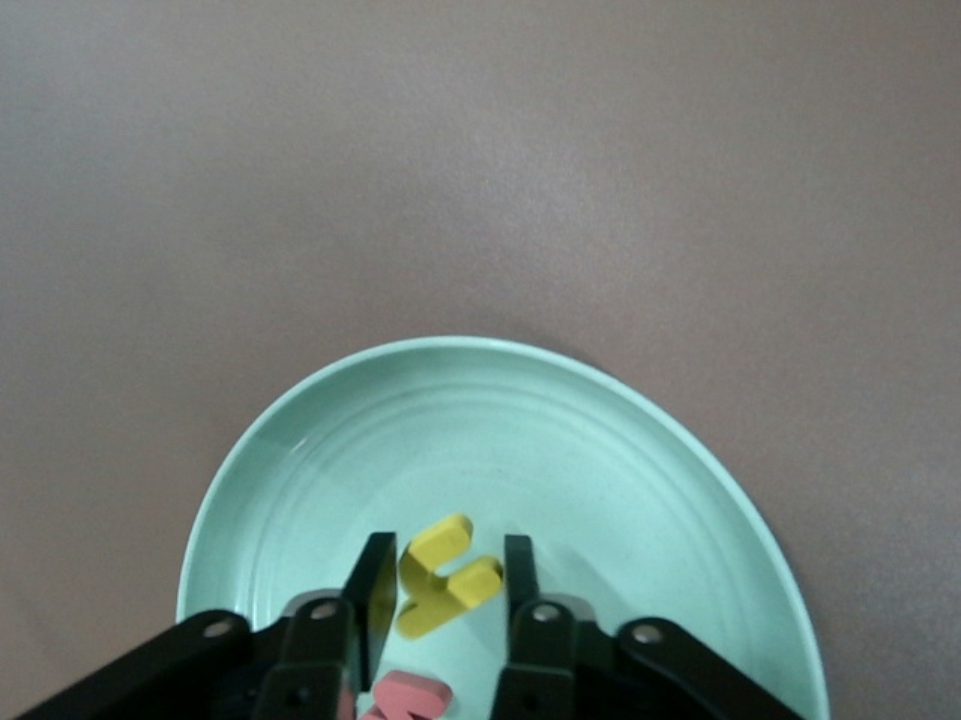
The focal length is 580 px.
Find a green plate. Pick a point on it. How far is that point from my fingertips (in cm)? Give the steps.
Where the fingertips would meet: at (448, 586), depth ≈ 16.4 cm
Green plate: at (409, 434), depth ≈ 20.1 cm
Forward = object depth − fingertip depth = 20.1 − 16.4 = 3.7 cm
Right of the fingertips ≈ -1.6 cm
Down from the fingertips ≈ -3.9 cm
Total distance = √(forward² + right² + down²) = √(3.7² + (-1.6)² + (-3.9)²) = 5.6 cm
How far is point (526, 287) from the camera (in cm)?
19.7
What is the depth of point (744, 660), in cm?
16.3
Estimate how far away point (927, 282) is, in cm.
16.2
